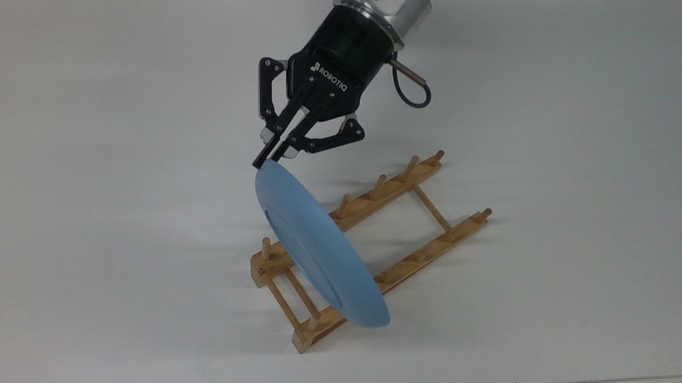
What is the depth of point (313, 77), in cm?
60.7
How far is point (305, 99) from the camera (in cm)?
61.3
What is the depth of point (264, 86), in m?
0.609
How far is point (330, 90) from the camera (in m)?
0.608
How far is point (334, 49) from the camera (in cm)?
59.4
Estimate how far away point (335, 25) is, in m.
0.604
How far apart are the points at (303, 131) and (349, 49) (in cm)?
9.0
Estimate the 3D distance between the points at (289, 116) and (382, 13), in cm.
13.2
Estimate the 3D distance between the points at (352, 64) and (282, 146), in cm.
10.3
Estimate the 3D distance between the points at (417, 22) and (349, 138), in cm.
13.3
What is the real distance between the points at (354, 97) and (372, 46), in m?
0.053
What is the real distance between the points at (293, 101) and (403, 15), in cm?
13.3
